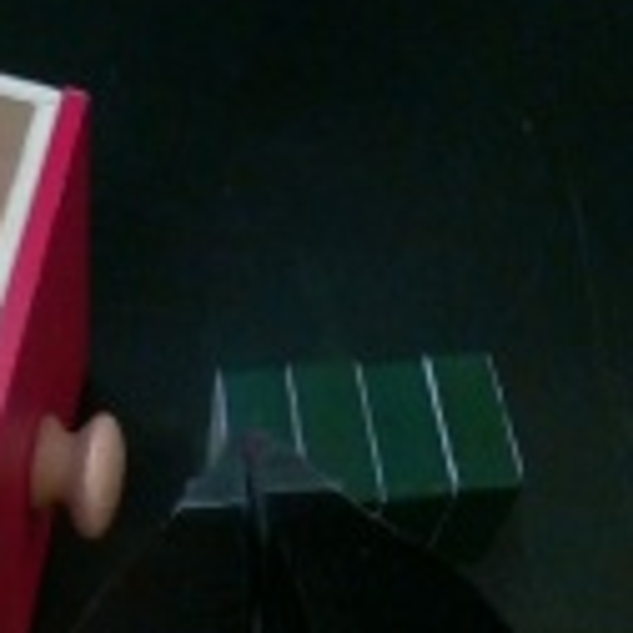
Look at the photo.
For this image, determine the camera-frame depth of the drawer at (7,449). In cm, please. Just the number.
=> 16.5
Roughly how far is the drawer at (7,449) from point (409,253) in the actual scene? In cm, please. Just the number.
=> 20.0
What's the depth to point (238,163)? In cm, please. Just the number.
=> 34.0
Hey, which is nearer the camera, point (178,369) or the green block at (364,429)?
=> green block at (364,429)
